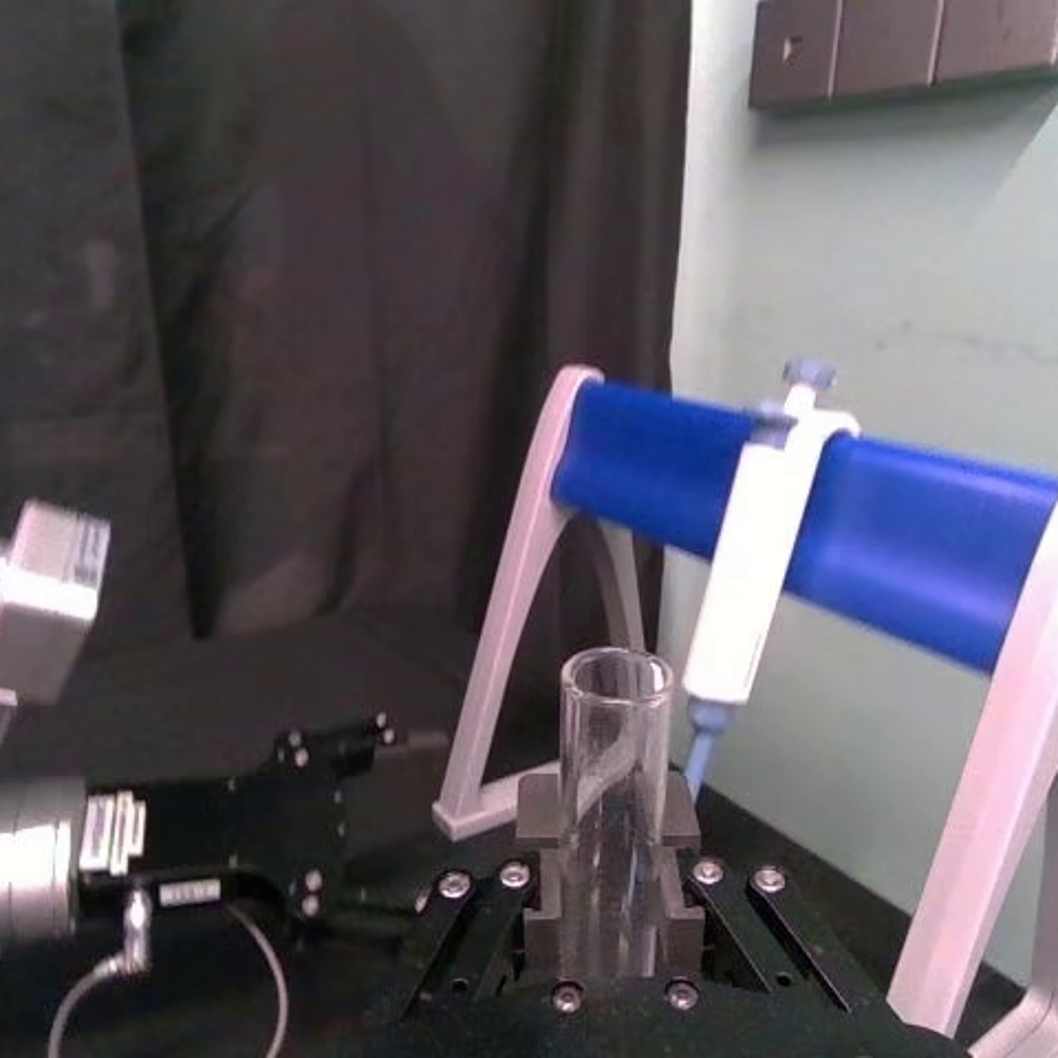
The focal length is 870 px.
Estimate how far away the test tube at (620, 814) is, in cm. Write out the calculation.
Physical span ≈ 1.6 cm
Opposite edges: (563, 813), (662, 816)
Span in pixels = sqrt((662 - 563)^2 + (816 - 813)^2) = 99 px
Depth = focal length * physical span / span in pixels = 870 * 1.6 / 99 = 14.1 cm
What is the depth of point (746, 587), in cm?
34.7
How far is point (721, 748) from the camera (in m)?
1.001
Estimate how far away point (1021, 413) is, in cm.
66.9
